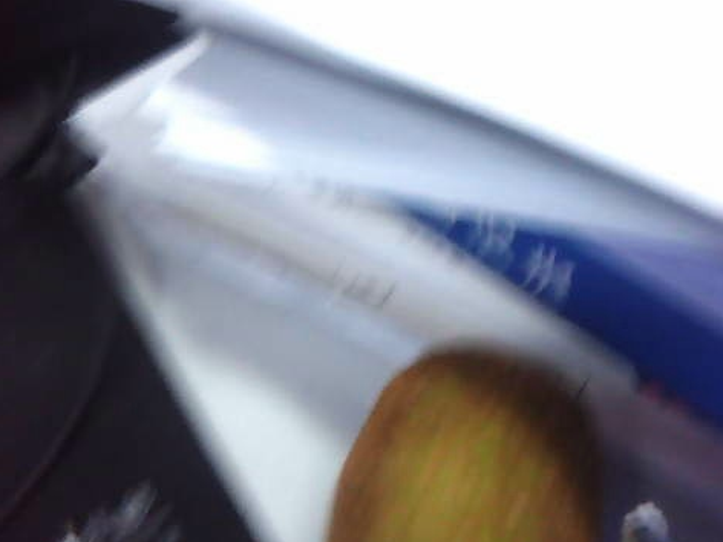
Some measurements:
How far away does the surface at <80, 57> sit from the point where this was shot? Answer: 360 mm.
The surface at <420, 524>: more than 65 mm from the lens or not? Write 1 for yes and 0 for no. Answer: 1
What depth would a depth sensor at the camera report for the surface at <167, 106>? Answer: 179 mm.
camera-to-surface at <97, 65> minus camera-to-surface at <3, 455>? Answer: 151 mm.
